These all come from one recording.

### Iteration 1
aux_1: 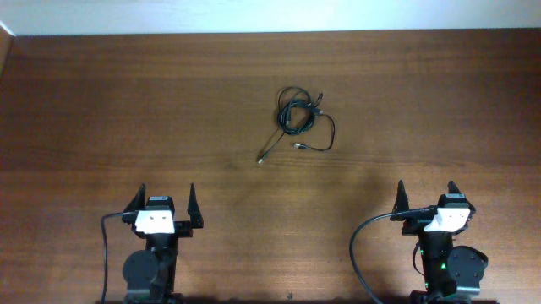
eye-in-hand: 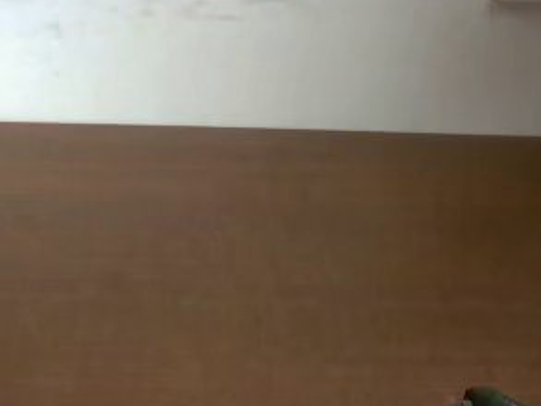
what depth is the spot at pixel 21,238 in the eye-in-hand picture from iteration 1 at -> approx. 16.4 inches
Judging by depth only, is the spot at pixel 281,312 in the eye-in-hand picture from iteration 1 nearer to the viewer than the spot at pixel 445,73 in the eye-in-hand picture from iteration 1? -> yes

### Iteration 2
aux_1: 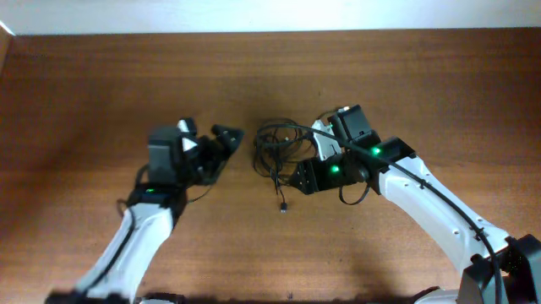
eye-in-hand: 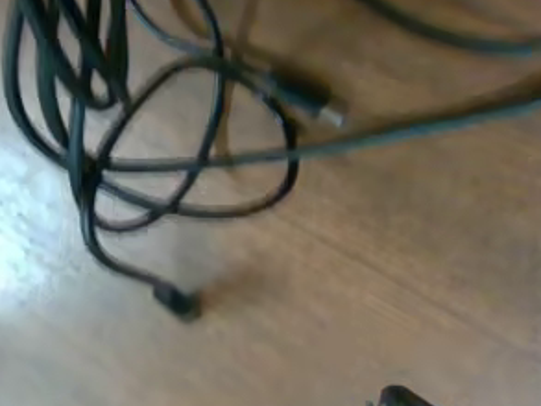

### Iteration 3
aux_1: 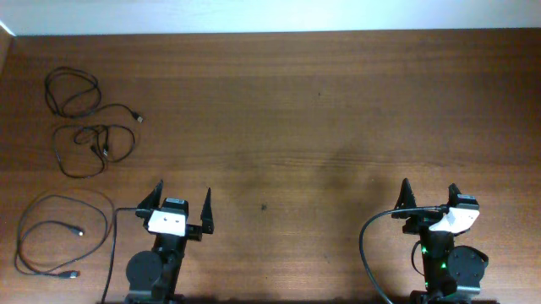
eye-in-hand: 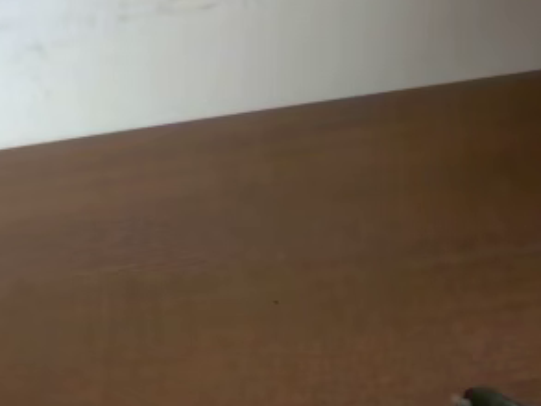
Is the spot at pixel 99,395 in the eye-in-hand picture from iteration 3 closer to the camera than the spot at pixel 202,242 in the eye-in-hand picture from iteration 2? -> no
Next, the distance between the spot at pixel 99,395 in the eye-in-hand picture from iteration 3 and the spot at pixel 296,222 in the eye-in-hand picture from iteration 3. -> approx. 7.7 inches
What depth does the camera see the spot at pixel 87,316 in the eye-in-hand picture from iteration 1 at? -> approx. 14.0 inches
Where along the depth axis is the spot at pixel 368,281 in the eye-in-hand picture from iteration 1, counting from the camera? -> approx. 16.9 inches
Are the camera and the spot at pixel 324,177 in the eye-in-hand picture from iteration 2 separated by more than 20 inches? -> no
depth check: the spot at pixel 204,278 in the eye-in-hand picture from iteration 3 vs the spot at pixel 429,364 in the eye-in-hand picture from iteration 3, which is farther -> the spot at pixel 204,278 in the eye-in-hand picture from iteration 3
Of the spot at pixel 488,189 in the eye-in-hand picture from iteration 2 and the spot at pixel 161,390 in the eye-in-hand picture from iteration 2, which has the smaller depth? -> the spot at pixel 488,189 in the eye-in-hand picture from iteration 2
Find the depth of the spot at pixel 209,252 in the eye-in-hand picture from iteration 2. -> approx. 8.5 inches
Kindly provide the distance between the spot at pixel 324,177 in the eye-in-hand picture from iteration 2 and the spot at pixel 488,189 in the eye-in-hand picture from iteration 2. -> approx. 1.9 inches
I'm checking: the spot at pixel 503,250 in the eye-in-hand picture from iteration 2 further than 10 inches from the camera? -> no
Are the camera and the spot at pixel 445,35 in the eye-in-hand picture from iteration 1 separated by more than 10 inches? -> yes
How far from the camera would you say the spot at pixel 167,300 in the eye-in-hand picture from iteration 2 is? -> approx. 8.9 inches
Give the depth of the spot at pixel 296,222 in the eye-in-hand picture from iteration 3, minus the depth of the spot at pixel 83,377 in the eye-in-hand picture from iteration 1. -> 5.2 inches
